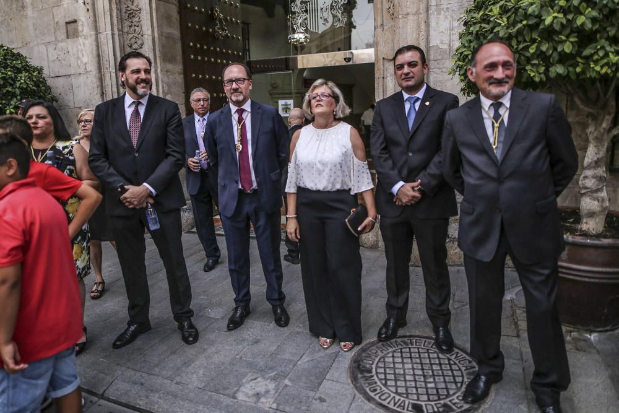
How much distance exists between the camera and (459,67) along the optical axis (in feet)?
12.2

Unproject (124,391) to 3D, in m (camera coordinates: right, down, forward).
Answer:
(-1.24, 1.24, 3.09)

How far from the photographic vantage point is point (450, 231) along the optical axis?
17.7ft

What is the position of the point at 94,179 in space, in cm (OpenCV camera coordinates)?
(-167, -21, 357)

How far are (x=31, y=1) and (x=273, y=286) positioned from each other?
6.67 metres

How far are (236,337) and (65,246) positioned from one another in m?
1.89

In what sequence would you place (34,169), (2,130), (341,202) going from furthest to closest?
(341,202) > (34,169) > (2,130)

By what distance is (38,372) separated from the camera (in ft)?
7.11

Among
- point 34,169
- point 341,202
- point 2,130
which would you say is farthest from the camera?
point 341,202

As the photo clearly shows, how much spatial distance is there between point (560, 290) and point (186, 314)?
9.99 ft

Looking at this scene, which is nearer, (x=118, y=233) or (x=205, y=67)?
(x=118, y=233)

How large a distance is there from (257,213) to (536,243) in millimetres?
2261

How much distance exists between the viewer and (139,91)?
11.6 ft

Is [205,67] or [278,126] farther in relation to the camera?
[205,67]

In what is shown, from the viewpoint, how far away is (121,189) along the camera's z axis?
3.49 metres

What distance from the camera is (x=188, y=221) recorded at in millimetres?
7496

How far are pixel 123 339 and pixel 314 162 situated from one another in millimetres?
2108

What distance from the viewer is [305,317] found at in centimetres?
414

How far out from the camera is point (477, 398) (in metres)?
2.79

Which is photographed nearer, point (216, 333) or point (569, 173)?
point (569, 173)

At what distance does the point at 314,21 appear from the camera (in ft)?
29.3

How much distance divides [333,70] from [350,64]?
125 centimetres

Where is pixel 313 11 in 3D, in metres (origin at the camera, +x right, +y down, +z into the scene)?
(0.08, -3.77, 8.90)
